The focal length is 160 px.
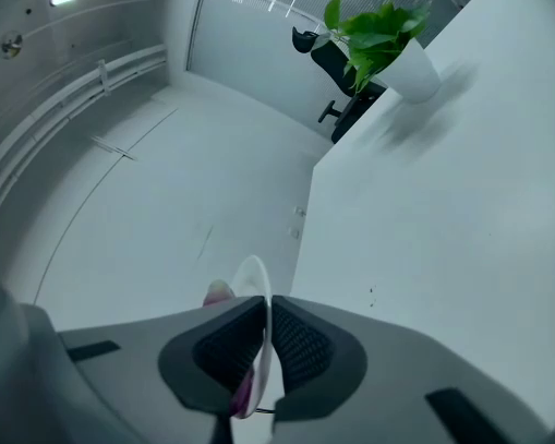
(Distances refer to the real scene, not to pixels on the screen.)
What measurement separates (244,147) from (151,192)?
3.405 ft

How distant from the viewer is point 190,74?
1507mm

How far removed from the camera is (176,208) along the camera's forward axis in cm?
118.8

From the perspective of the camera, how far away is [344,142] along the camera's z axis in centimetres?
44.5

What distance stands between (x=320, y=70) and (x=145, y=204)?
210.0 centimetres

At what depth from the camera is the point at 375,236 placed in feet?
0.75

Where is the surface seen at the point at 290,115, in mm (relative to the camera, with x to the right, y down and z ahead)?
(172, -1339, 1849)

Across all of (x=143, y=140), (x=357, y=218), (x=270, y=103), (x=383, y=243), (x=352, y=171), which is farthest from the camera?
(x=270, y=103)

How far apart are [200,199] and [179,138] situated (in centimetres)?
75.7

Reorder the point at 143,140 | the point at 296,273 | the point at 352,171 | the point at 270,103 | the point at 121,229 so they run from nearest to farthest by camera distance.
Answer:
the point at 352,171, the point at 296,273, the point at 121,229, the point at 143,140, the point at 270,103

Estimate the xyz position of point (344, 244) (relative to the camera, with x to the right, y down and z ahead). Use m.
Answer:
(0.120, 0.042, 0.288)

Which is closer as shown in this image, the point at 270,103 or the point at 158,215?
the point at 158,215

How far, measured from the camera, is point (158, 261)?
1012 millimetres

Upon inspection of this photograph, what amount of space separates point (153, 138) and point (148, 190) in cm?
62.9

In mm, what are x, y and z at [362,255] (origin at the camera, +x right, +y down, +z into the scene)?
(131, 52, 237)

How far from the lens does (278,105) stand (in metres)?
1.77

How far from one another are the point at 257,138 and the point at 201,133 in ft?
2.12

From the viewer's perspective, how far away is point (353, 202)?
0.31 meters

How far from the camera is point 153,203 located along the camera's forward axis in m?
1.12

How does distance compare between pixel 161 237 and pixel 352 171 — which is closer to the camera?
pixel 352 171

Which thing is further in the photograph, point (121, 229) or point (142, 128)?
point (142, 128)

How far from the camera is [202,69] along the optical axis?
1.46m

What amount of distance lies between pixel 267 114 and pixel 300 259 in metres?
2.07
